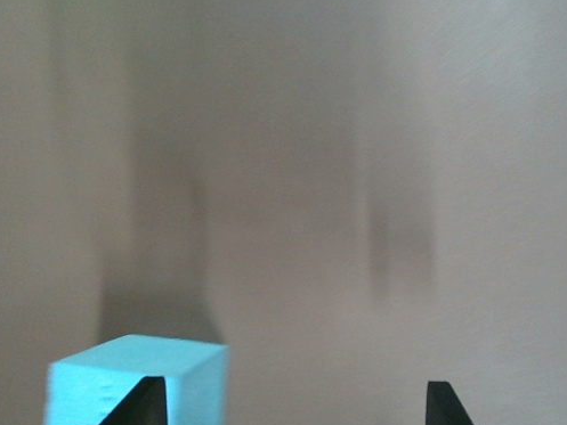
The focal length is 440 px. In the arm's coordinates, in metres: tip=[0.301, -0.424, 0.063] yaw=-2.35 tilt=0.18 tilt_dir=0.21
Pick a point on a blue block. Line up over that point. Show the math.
Blue block: pixel (89, 382)
Going straight down, the gripper lands at: (326, 354)
Offset right in the image ≈ -0.091 m
Offset up in the image ≈ 0.001 m
Image right, in the arm's axes = (cos(yaw), sin(yaw)) = (cos(-2.35), sin(-2.35)) = (-0.703, -0.711)
Image up, in the arm's axes = (-sin(yaw), cos(yaw)) = (0.711, -0.703)
Move = offset right × image right + offset up × image up = -0.091 × (-0.703, -0.711) + 0.001 × (0.711, -0.703) = (0.065, 0.064) m
New position = tip + move = (0.301, -0.424) + (0.065, 0.064) = (0.366, -0.360) m
Length of the move = √(0.065² + 0.064²) = 0.091 m
Lined up before the move (within 0.02 m)? 0.091 ≥ 0.02, so no
